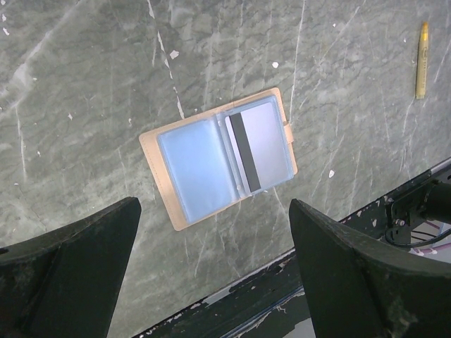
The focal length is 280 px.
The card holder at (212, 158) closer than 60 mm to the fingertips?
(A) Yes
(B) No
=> (B)
